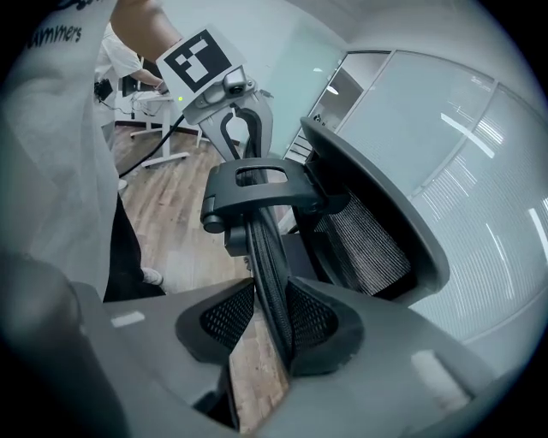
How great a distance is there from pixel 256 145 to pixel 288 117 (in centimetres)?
252.0

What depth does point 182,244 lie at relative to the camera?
38.27 inches

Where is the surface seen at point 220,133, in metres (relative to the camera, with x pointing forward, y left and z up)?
(0.156, 0.074, 0.116)

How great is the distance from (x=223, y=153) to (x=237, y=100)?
7.8 cm

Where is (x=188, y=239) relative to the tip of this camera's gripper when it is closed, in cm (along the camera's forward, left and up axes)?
(91.5, 74.5, -14.9)

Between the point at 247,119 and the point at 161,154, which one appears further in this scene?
the point at 161,154

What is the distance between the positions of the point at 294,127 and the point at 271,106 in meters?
0.592

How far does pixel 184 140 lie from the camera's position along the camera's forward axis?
1.766 meters

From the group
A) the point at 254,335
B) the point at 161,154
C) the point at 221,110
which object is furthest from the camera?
the point at 161,154

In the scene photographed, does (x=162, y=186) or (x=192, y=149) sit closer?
(x=162, y=186)

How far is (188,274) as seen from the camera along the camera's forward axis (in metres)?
0.865

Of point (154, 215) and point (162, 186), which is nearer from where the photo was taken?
point (154, 215)

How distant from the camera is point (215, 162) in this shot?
1.784 meters

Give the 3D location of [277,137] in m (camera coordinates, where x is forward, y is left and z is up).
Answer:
(2.310, -0.077, 1.568)

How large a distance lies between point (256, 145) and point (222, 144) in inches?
2.08

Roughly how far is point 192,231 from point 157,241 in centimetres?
32.2

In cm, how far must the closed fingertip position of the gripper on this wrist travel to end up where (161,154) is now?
223.2

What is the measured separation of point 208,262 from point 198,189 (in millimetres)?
865

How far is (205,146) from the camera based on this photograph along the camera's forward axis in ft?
6.264

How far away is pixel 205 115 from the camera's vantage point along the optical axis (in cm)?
13.5

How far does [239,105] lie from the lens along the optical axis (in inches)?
5.63

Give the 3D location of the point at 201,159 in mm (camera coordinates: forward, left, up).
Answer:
(1693, 1073, 858)

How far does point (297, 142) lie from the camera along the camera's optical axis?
2.781 meters

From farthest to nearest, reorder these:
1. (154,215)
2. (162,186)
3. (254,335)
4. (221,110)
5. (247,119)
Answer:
1. (162,186)
2. (154,215)
3. (254,335)
4. (247,119)
5. (221,110)

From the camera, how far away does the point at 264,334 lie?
32.22 inches

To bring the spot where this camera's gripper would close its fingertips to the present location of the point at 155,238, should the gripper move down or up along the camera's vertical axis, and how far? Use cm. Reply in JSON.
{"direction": "down", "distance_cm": 12.6}

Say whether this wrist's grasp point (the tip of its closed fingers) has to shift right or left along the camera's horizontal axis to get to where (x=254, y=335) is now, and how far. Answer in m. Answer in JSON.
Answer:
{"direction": "left", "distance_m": 0.140}
